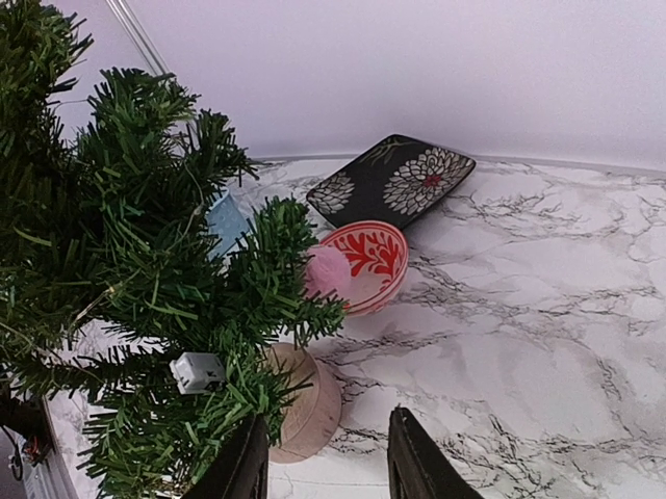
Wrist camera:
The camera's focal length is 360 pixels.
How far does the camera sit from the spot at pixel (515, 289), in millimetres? 314 millimetres
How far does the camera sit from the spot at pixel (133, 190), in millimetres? 125 millimetres
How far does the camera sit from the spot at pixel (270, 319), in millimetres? 168 millimetres
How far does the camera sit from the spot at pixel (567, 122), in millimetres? 377 millimetres
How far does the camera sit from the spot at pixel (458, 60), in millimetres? 411 millimetres
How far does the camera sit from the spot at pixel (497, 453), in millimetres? 221 millimetres
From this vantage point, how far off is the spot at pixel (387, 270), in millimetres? 383 millimetres
